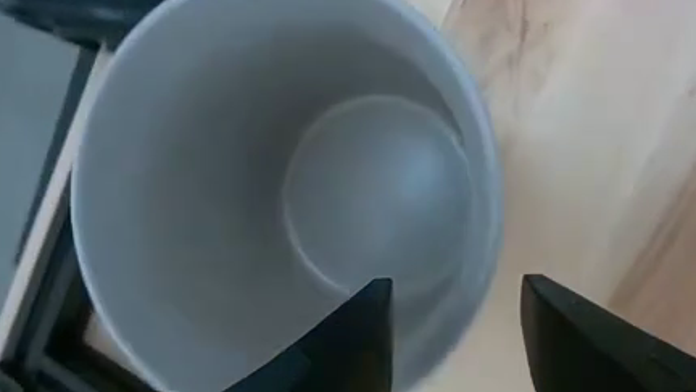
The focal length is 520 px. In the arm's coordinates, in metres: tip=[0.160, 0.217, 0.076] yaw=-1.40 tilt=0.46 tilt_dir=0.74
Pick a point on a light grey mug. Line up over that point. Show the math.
Light grey mug: pixel (289, 189)
Spot straight below the gripper: (455, 299)
Offset right in the picture ≈ -0.082 m
Offset up in the picture ≈ 0.031 m
Picture right, in the arm's axes = (cos(yaw), sin(yaw)) = (cos(-1.40), sin(-1.40)) = (0.170, -0.985)
Picture up, in the arm's axes = (-sin(yaw), cos(yaw)) = (0.985, 0.170)
Move = offset right * picture right + offset up * picture up = -0.082 * (0.170, -0.985) + 0.031 * (0.985, 0.170) = (0.017, 0.086) m
Target = tip + move = (0.160, 0.217) + (0.017, 0.086) = (0.177, 0.303) m
Distance to move = sqrt(0.017^2 + 0.086^2) = 0.088 m
Lined up before moving (within 0.02 m)? 0.088 >= 0.02, so no
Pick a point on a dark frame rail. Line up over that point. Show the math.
Dark frame rail: pixel (49, 323)
Spot straight below the gripper: (455, 299)
Offset right in the picture ≈ -0.194 m
Offset up in the picture ≈ -0.025 m
Picture right, in the arm's axes = (cos(yaw), sin(yaw)) = (cos(-1.40), sin(-1.40)) = (0.170, -0.985)
Picture up, in the arm's axes = (-sin(yaw), cos(yaw)) = (0.985, 0.170)
Move = offset right * picture right + offset up * picture up = -0.194 * (0.170, -0.985) + (-0.025) * (0.985, 0.170) = (-0.058, 0.187) m
Target = tip + move = (0.160, 0.217) + (-0.058, 0.187) = (0.102, 0.404) m
Distance to move = sqrt((-0.058)^2 + 0.187^2) = 0.196 m
Lined up before moving (within 0.02 m)? 0.196 >= 0.02, so no
